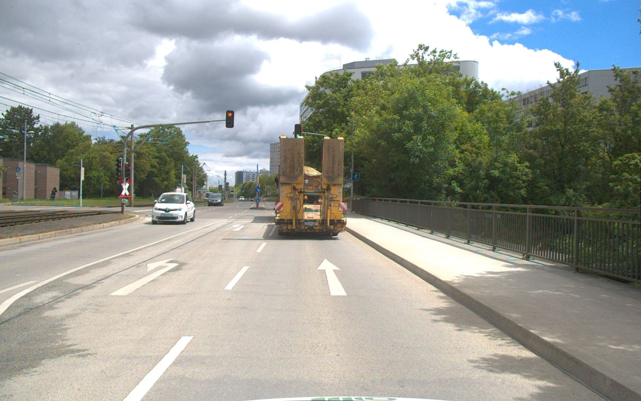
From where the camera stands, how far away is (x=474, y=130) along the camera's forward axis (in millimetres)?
41341

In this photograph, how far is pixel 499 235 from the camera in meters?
14.3

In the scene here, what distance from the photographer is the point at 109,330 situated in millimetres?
6149

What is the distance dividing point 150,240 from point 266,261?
7319 millimetres

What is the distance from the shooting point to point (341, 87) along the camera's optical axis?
2180 inches

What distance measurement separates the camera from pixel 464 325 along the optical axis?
662cm

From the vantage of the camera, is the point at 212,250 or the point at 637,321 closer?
the point at 637,321

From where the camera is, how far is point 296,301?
8007 mm

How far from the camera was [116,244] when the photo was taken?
1688 cm

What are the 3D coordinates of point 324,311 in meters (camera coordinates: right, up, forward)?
(-0.02, -1.47, 7.31)

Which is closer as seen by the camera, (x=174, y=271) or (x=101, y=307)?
(x=101, y=307)

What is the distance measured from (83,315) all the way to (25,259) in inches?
278

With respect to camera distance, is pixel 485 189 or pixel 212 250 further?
pixel 485 189

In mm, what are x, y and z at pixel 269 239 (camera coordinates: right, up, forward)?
(-1972, -1429, 18970)

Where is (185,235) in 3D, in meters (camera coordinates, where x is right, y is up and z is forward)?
(-5.32, -1.37, 20.37)

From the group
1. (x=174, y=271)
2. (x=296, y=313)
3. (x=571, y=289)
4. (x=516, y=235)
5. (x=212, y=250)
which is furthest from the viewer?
(x=212, y=250)

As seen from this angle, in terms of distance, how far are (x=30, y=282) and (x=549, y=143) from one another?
122 feet

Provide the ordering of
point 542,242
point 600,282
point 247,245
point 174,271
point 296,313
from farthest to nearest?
point 247,245 > point 542,242 > point 174,271 > point 600,282 > point 296,313

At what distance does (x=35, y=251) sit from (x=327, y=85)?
4253 cm

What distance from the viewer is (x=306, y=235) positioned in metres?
21.3

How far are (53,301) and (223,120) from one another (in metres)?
27.0

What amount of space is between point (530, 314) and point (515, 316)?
0.23 m

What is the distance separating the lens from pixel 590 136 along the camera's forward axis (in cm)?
3729
